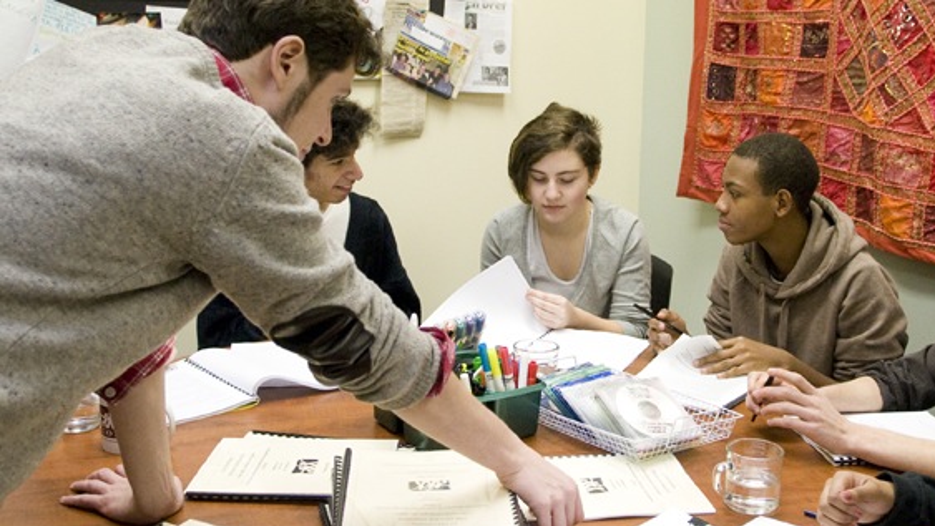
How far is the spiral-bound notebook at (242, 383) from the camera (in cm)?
177.1
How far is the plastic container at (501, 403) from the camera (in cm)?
154.1
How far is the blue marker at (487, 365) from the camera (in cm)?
161.9
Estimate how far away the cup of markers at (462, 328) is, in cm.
191.4
